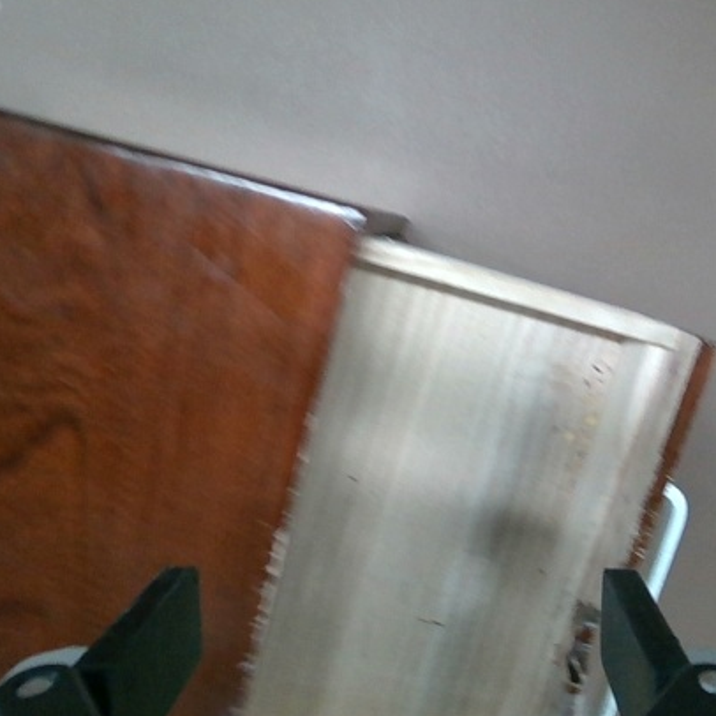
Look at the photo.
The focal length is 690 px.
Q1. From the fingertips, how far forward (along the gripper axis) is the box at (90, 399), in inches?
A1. About 4.8 in

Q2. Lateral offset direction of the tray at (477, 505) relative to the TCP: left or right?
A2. Right

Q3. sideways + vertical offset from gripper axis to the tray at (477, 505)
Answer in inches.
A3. Right: 1.1 in and down: 2.1 in

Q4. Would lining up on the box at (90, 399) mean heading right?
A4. No

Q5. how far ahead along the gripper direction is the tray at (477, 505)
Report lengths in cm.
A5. About 21.9 cm

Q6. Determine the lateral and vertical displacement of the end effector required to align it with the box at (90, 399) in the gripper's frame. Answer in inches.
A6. Left: 5.5 in and up: 1.0 in

